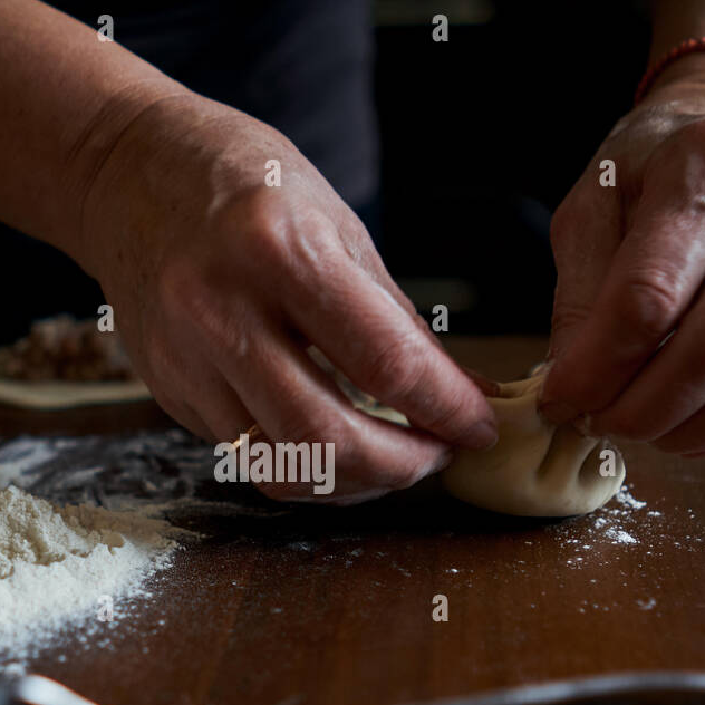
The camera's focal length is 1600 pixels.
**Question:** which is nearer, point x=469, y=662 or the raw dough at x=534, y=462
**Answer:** Point x=469, y=662.

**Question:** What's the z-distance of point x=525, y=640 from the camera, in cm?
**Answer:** 42 centimeters.

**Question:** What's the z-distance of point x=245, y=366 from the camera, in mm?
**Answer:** 447 millimeters.

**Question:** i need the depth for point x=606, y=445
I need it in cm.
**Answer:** 49 centimeters.

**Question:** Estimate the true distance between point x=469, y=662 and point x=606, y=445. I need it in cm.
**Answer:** 11 centimeters.

